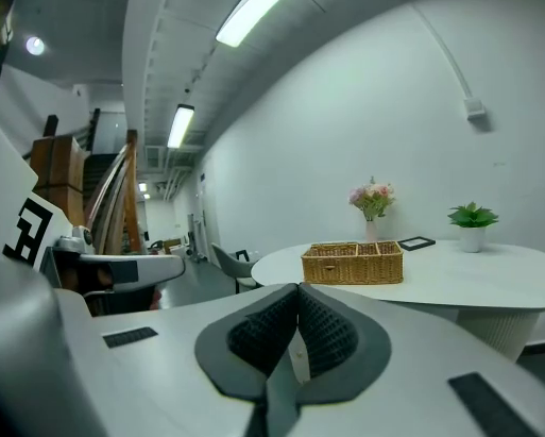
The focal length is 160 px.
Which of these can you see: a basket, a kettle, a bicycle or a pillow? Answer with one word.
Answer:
Basket
what depth is the point at (267, 252) at
A rough figure will do. Reply in plain English.
Answer:
It's roughly 1.7 meters from the lens.
From where the camera stands, is the wicker box seen at (352, 262) or the point at (163, 161) closer? Reply in plain English.
Answer:
The closer one is the wicker box seen at (352, 262).
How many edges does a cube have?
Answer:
A cube has twelve edges.
What's the as-the-crow-flies distance from the wicker box seen at (352, 262) to the point at (335, 323)? A rough figure will do. Reply in plain English.
Answer:
They're about 0.4 meters apart.
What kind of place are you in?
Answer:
I'm in an indoor room with white walls and long ceiling lights.
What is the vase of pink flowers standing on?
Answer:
The white table
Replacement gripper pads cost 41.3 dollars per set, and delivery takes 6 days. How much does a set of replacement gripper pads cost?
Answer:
A set of replacement gripper pads costs 41.3 dollars.
Along the camera's viewing axis, how much farther is the point at (175, 156) than the point at (290, 184)? A rough figure will do. Reply in plain English.
Answer:
Just about 2.2 meters.
